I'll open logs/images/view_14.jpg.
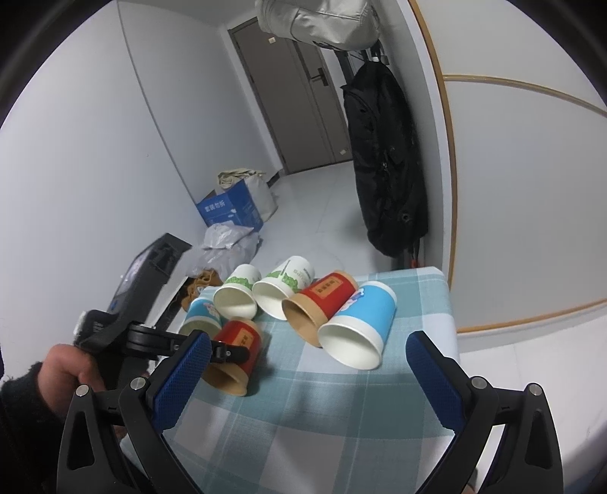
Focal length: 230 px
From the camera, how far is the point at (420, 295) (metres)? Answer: ~0.283 meters
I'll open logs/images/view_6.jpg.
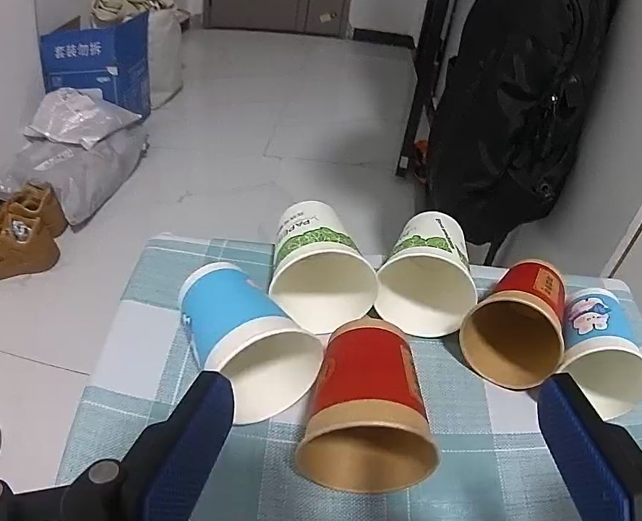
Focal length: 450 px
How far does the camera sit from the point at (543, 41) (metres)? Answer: ~0.411 meters
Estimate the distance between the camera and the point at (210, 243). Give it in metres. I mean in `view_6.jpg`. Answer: ~0.365 meters
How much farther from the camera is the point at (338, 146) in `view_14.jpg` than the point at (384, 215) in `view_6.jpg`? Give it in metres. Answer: 1.135 meters
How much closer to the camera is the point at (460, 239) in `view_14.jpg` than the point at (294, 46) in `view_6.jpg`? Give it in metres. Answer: 1.770 meters
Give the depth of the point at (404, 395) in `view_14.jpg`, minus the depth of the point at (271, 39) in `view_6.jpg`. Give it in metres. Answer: -1.999 meters
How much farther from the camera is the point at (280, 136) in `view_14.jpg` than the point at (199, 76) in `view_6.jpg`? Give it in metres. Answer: 0.598 meters
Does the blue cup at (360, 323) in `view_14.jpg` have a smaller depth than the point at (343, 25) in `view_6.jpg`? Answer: yes
